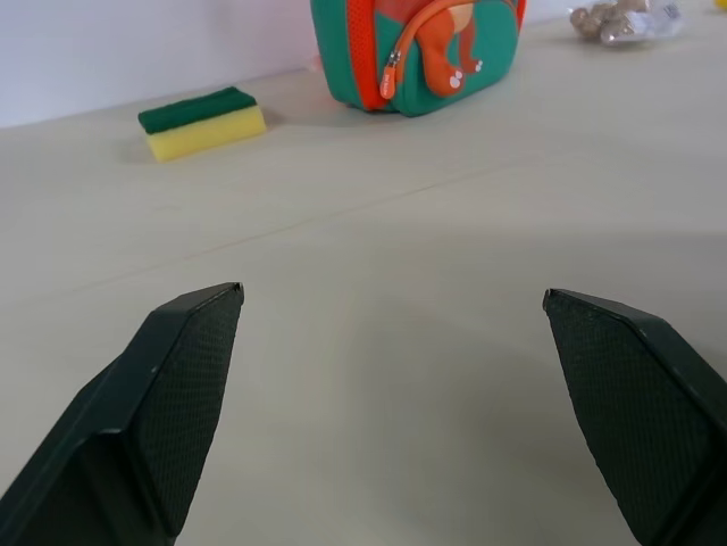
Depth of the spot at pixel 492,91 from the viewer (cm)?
41.7 cm.
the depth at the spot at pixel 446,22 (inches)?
13.0 in.
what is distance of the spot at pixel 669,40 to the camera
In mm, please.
466 mm.
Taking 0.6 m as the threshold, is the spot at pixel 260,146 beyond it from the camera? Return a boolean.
False
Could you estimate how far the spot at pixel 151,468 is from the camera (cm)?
6.0 cm.
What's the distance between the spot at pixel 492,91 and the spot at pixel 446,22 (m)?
0.106 m.
